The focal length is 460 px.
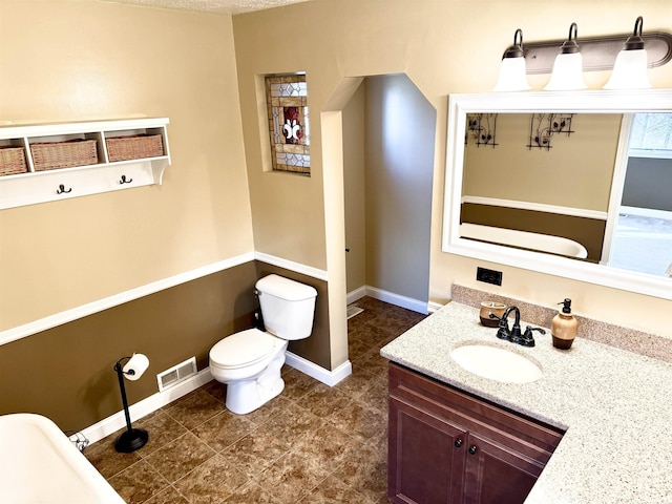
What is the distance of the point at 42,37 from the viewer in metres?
2.32

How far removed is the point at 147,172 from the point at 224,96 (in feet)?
2.50

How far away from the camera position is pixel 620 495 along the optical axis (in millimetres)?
1368

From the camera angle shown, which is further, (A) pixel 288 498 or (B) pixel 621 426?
(A) pixel 288 498

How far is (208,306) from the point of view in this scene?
133 inches

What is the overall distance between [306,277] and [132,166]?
4.40 ft

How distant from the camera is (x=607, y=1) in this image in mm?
1721

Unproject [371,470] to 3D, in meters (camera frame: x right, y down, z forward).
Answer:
(0.20, 1.25, 2.64)

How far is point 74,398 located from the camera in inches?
109

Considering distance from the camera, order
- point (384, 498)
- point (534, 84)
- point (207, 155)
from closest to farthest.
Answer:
1. point (534, 84)
2. point (384, 498)
3. point (207, 155)

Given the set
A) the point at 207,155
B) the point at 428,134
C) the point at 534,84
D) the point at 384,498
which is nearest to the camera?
the point at 534,84

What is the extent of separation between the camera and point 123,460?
2.78 meters

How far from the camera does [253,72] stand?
10.2 ft

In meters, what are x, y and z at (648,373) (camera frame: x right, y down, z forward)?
(1.27, 0.49, 1.87)

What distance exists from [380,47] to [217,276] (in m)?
1.93

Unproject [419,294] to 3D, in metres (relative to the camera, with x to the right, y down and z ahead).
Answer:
(0.80, 0.41, 4.43)

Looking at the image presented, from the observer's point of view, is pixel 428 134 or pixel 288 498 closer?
pixel 288 498

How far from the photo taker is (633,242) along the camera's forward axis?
1.97 metres

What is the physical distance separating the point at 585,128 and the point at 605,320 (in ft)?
2.78

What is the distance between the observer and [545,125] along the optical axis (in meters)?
2.12

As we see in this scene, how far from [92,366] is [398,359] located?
6.37 ft

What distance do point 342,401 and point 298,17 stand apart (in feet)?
8.27
